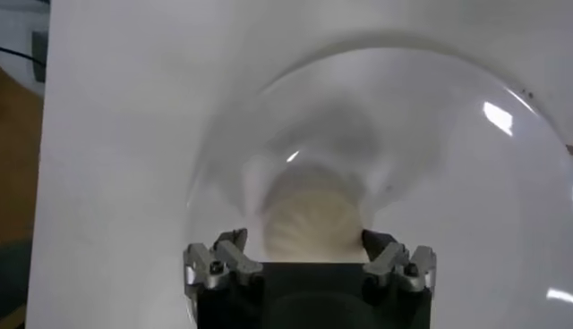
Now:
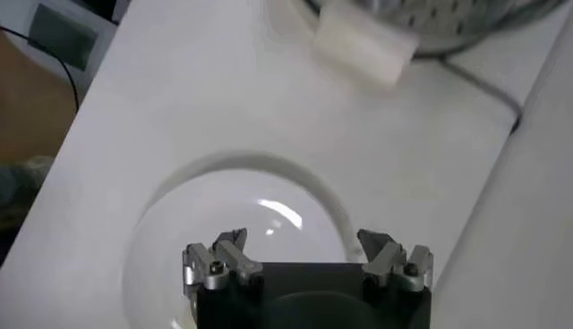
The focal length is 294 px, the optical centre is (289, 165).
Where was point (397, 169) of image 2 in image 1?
out of view
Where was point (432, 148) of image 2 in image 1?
out of view
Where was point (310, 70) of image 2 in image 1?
out of view
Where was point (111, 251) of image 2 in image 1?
[172, 257]
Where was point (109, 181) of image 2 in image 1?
[130, 148]
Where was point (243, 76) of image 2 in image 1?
out of view
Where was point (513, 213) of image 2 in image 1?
out of view
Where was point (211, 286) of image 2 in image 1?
on the gripper
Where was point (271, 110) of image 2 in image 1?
out of view
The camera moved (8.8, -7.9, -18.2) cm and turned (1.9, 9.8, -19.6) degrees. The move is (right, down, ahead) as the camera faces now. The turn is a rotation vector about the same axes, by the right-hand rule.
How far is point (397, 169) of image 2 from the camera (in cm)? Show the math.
In image 1: out of view, so can't triangulate
Estimated depth ≈ 46.4 cm
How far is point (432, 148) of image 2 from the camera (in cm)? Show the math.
In image 1: out of view, so can't triangulate
Estimated depth ≈ 47.1 cm
